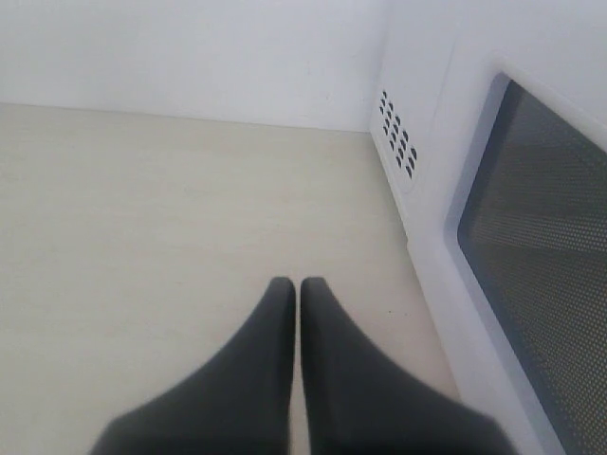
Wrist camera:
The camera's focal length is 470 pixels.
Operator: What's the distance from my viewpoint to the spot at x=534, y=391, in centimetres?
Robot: About 24.9 cm
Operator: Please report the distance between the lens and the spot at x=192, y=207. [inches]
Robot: About 19.6 in
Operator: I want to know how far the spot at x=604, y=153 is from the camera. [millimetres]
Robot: About 206 mm
